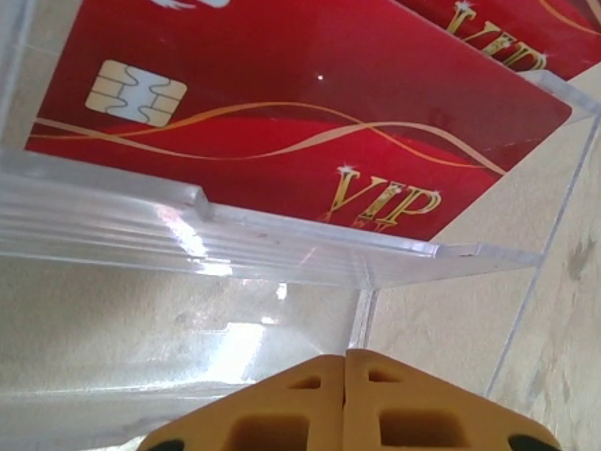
### Say the depth of the point at (254, 157).
Options: 8.1 cm | 15.1 cm | 28.3 cm | 4.3 cm
8.1 cm

### Who's closer to the camera, the point at (126, 326) or the point at (66, 91)?
Options: the point at (66, 91) | the point at (126, 326)
the point at (66, 91)

### depth of the point at (285, 388)
Options: 4.3 cm | 8.0 cm | 2.3 cm | 14.8 cm
8.0 cm

### Could you estimate how far the point at (589, 293) is from the camera?
Options: 37.7 cm | 23.0 cm
23.0 cm

### quick check: the point at (372, 77) or the point at (63, 351) closer to cam?
Options: the point at (63, 351) | the point at (372, 77)
the point at (372, 77)

### The point at (372, 77) from the point at (66, 91), distance?
Options: 2.1 cm | 7.9 cm | 15.5 cm | 4.0 cm
4.0 cm

### Can you measure the point at (285, 388) to the point at (63, 351)?
Options: 23.3 cm | 11.1 cm | 5.3 cm
5.3 cm

### In the actual world, the point at (589, 293) is how far from the point at (254, 157)?
Options: 20.8 cm | 44.4 cm
20.8 cm

